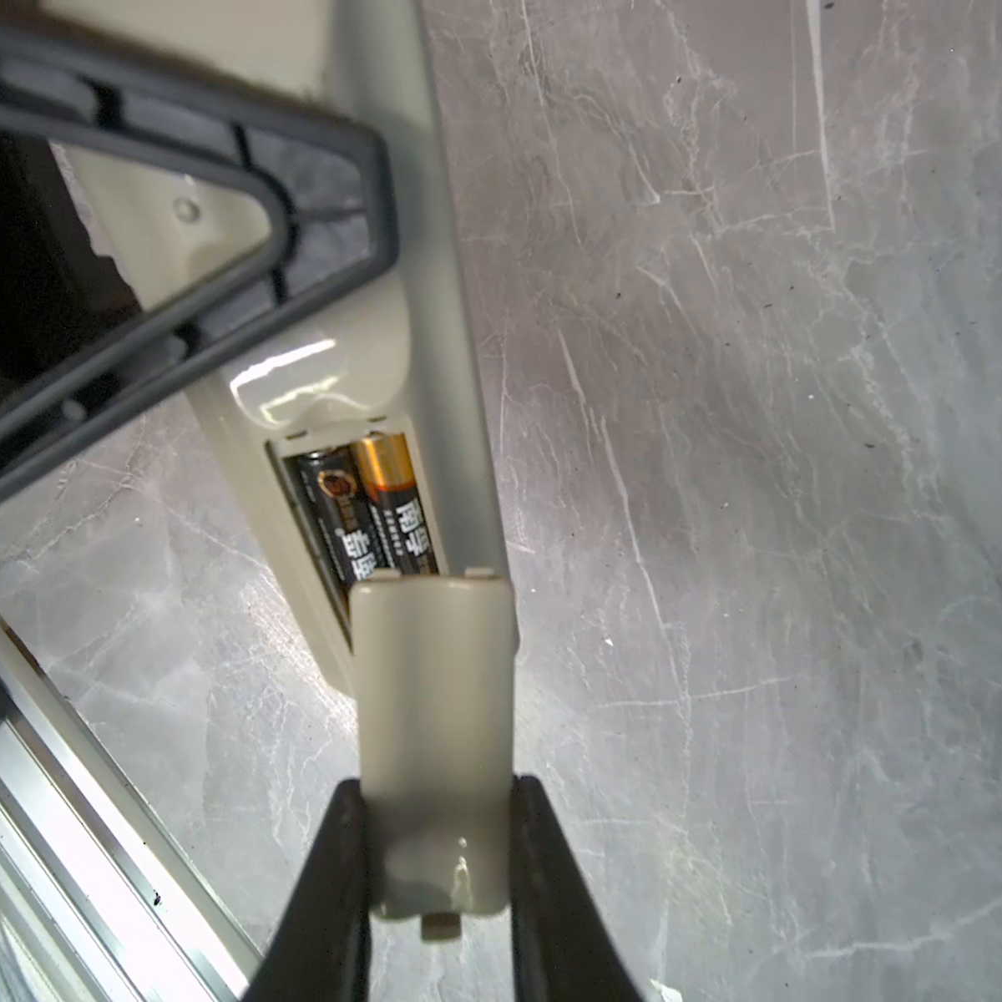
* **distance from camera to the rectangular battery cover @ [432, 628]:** 0.082 m.
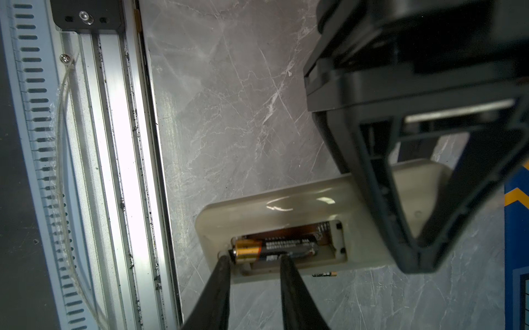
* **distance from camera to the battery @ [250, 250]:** 0.095 m.
